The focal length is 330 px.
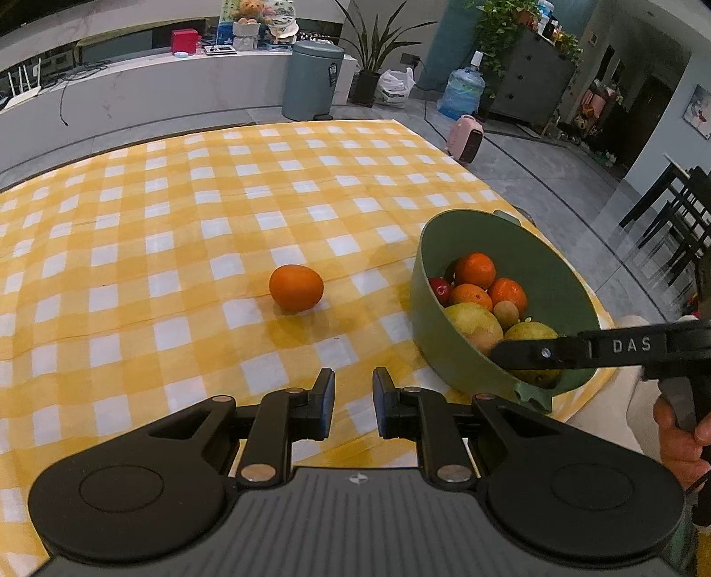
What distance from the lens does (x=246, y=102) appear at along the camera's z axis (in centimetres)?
146.4

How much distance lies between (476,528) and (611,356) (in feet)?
0.68

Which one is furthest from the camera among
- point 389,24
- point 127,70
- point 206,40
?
point 389,24

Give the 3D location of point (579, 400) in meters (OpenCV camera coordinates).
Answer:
(0.266, 0.131, 0.314)

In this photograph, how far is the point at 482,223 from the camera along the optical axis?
1.067 feet

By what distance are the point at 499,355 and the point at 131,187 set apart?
44.7 cm

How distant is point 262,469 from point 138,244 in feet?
1.03

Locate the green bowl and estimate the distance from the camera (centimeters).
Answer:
(428, 311), 23.7 centimeters

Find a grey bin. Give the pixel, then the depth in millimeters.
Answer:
(313, 81), 1344 millimeters

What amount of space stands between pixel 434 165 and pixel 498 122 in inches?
107.66

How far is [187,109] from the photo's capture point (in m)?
1.31

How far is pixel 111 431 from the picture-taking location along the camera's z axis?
6.89 inches

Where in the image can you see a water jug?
(464, 93)

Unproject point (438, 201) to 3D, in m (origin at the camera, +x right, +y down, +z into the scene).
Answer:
(0.121, -0.128, 0.467)

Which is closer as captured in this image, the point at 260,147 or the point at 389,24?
the point at 260,147

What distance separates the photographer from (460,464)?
0.06 meters

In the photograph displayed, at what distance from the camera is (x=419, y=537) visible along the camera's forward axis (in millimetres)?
44

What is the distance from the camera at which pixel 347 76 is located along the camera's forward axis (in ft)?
5.31

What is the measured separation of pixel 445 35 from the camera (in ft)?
6.18

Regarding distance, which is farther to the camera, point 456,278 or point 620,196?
point 620,196
